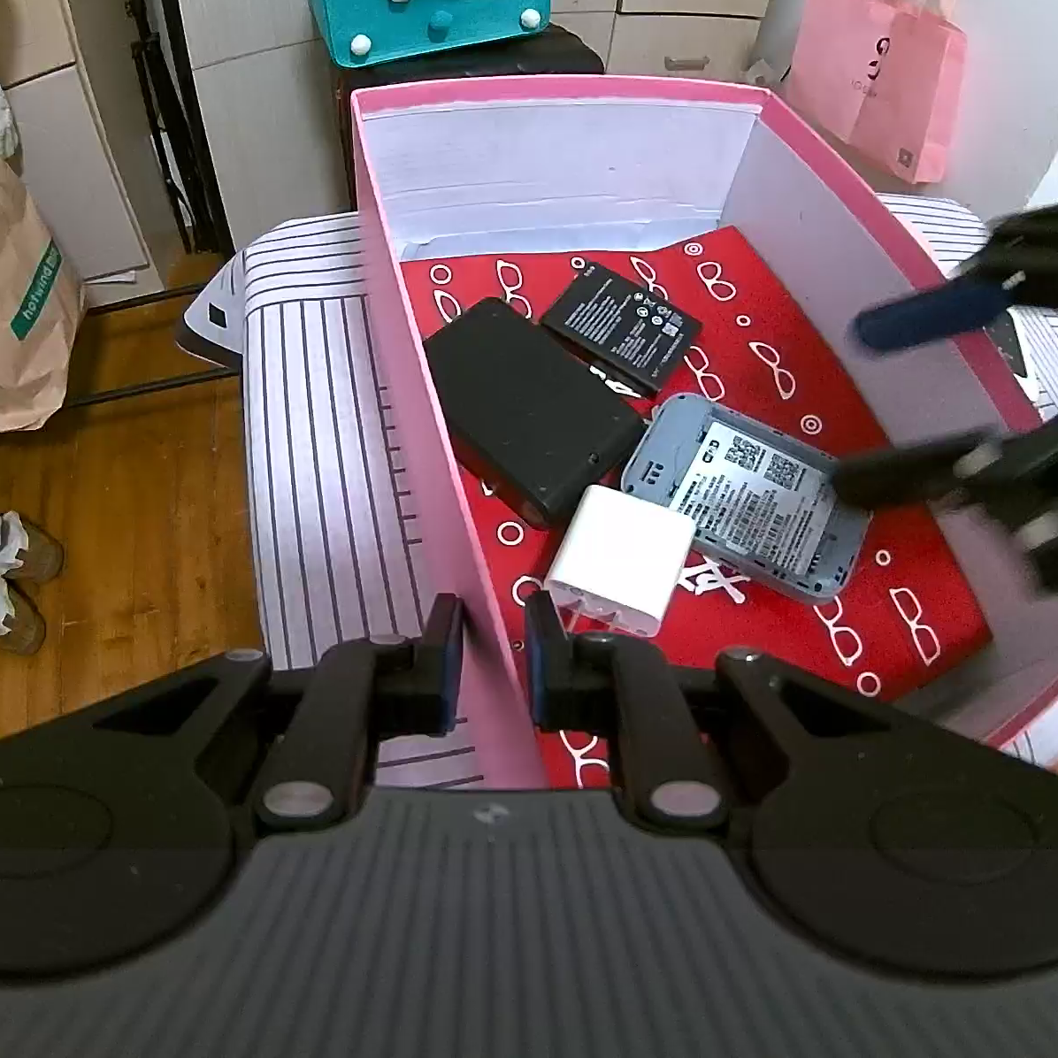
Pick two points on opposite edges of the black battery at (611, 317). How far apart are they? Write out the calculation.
Physical span ~ 6.4 cm
Opposite edges: (567, 288), (679, 363)
Span in the image = sqrt((679 - 567)**2 + (363 - 288)**2) = 135 px
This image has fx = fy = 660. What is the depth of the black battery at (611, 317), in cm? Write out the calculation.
Distance = focal length * physical span / span in the image = 660 * 6.4 / 135 = 31.3 cm
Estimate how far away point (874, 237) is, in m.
0.238
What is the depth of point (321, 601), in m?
0.241
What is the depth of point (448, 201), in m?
0.296
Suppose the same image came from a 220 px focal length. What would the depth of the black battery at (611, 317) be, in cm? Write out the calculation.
Distance = focal length * physical span / span in the image = 220 * 6.4 / 135 = 10.4 cm
